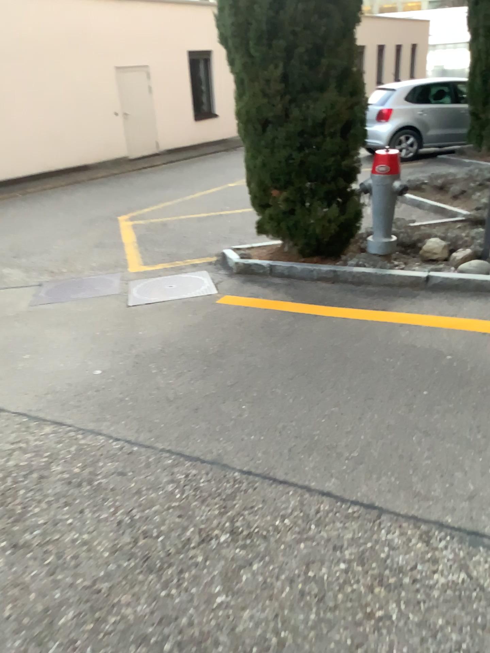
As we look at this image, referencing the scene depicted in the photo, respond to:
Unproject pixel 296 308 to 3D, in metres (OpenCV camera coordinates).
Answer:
(0.36, -0.07, 3.69)

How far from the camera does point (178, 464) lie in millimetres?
2277

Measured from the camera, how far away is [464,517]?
1.85 meters

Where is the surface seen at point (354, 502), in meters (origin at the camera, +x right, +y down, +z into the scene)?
(0.40, 0.67, 1.97)

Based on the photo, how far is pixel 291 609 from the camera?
1.60 m

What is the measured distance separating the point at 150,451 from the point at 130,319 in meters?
1.64

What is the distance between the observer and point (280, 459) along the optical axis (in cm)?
225

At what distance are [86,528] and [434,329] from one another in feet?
7.22

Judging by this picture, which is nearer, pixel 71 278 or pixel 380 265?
pixel 380 265

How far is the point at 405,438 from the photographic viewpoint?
2.28m

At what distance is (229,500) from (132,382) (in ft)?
3.73

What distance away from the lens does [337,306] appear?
12.0ft

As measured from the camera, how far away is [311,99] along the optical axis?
3910 millimetres

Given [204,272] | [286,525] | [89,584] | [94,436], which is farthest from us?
[204,272]

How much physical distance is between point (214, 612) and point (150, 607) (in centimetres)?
20

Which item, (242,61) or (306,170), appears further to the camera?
(306,170)

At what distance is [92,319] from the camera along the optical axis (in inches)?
154

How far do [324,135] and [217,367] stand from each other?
2.07m

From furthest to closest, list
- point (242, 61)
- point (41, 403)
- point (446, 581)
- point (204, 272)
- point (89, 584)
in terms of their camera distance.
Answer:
point (204, 272), point (242, 61), point (41, 403), point (89, 584), point (446, 581)

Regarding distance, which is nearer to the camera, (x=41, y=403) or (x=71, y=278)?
(x=41, y=403)

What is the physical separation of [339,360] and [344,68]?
229cm

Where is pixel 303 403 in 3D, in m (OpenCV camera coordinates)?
(0.29, 0.41, 2.63)

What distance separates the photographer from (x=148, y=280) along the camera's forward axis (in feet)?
15.1
